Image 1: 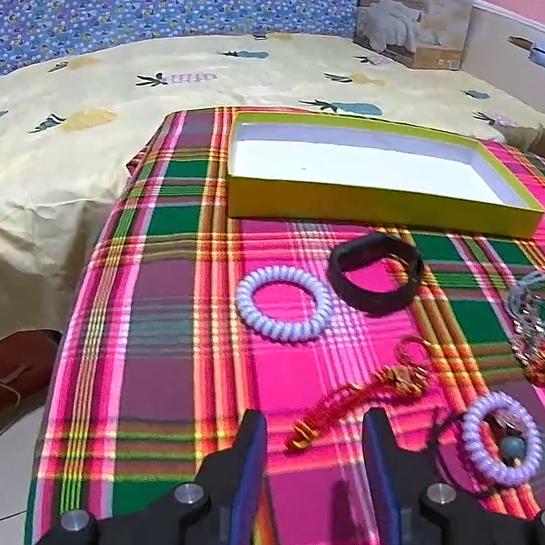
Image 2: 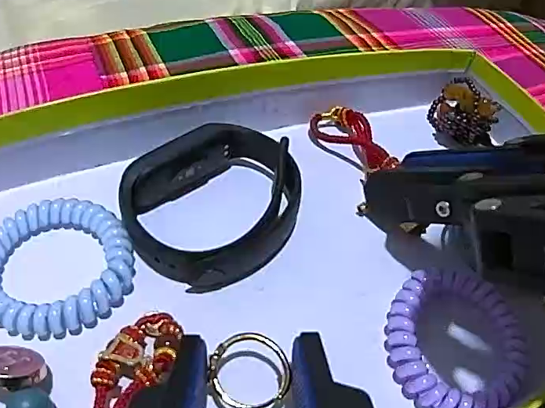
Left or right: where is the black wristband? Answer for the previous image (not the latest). Right.
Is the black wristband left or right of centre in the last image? Left.
